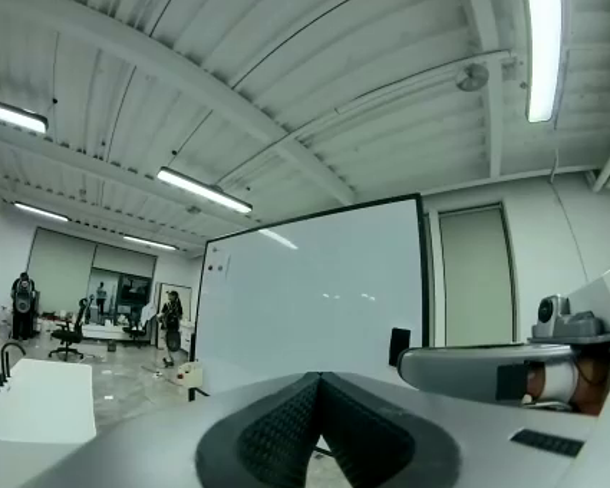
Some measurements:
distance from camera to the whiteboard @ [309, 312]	0.78 metres.
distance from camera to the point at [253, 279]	1.01 metres.
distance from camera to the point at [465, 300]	2.07 metres.
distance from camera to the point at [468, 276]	2.12 metres.
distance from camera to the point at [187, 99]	1.63 metres.
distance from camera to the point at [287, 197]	3.22 metres.
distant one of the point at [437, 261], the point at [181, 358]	The point at [181, 358].
